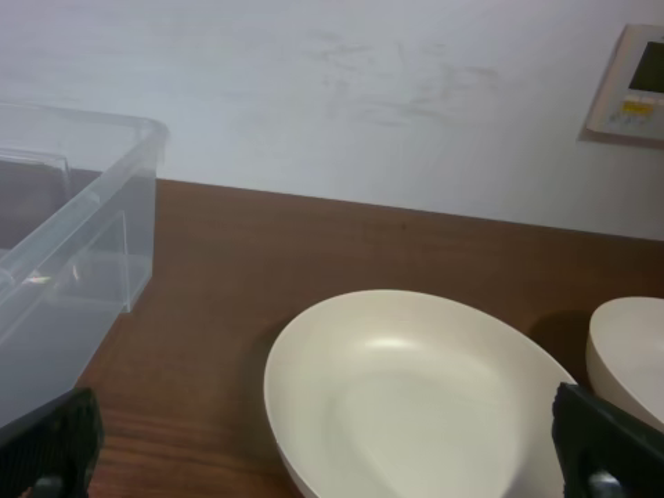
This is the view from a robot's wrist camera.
Question: Ranking pixel x=317, y=50 and pixel x=184, y=264 by distance from the camera, which comes out farther? Tell me briefly.
Answer: That's pixel x=317, y=50.

Question: Distance from camera: which is greater, pixel x=394, y=224 or pixel x=657, y=388? Tell me briefly.
Answer: Pixel x=394, y=224 is deeper.

Question: Range to pixel x=69, y=421 (mm)? Tell me briefly.
Answer: That's 82 mm.

Question: Kindly provide the distance between pixel x=565, y=220 and pixel x=317, y=50. Measure in mm. Tell me briefly.
Answer: Best guess: 408 mm.

Question: Looking at this photo, what's the depth of pixel x=565, y=220 (mm)? Tell me briefly.
Answer: Somewhere near 634 mm.

